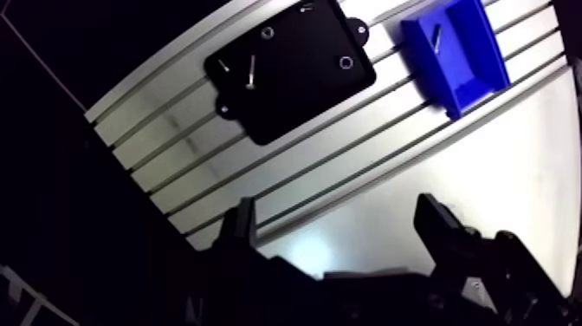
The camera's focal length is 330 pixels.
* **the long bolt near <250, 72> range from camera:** 17.3 in.
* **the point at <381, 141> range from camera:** 19.6 in.
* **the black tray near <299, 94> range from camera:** 18.1 in.
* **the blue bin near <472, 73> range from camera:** 17.5 in.
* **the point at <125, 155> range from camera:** 19.7 in.
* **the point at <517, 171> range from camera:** 20.2 in.
